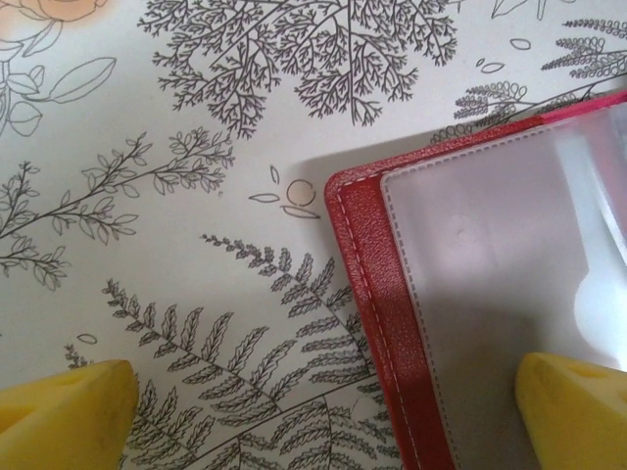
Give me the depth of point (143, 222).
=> 10.2 cm
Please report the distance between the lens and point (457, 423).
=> 9.6 cm
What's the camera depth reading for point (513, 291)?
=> 9.8 cm
